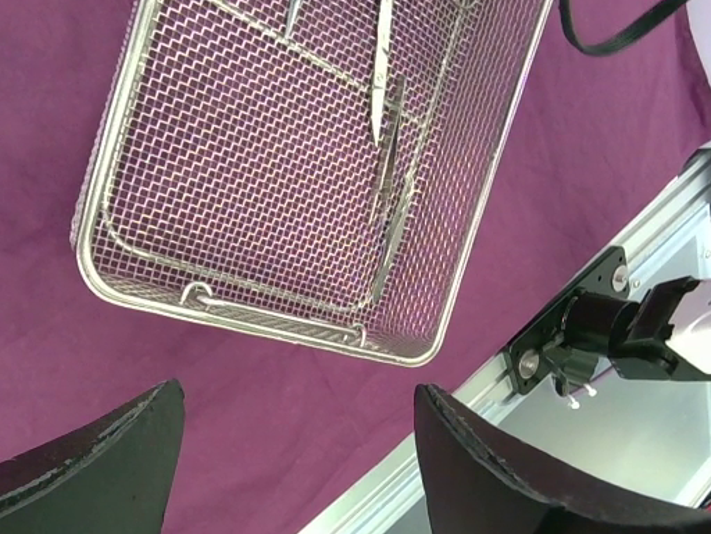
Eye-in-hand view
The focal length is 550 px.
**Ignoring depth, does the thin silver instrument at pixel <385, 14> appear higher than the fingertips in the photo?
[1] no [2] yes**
2

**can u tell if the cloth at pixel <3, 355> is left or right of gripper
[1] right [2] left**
2

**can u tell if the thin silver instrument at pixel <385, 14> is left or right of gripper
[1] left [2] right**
2

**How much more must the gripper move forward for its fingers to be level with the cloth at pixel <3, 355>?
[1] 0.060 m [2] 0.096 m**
2

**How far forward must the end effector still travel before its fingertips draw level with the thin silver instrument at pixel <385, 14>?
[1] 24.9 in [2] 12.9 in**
2

